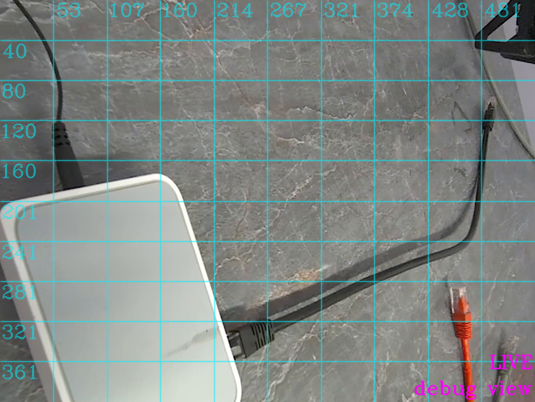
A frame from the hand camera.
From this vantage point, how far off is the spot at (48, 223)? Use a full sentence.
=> From where the picture was taken, the spot at (48, 223) is about 5.8 inches away.
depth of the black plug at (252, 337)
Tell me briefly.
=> The black plug at (252, 337) sits 8.0 inches from the camera.
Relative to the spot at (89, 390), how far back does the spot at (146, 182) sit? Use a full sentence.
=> The depth gap between the spot at (89, 390) and the farther spot at (146, 182) is 1.3 inches.
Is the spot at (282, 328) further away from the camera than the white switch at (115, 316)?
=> yep
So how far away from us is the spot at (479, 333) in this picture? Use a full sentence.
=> The camera sees the spot at (479, 333) at a depth of 15.4 inches.
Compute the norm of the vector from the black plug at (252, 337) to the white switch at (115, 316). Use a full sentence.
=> Taking depth into account, the black plug at (252, 337) and the white switch at (115, 316) are 2.9 inches apart.
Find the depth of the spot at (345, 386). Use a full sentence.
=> Judging by eye, the spot at (345, 386) is 10.1 inches from the camera.
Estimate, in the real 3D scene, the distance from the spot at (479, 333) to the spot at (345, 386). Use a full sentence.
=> The 3D distance between the spot at (479, 333) and the spot at (345, 386) comes to 8.1 inches.
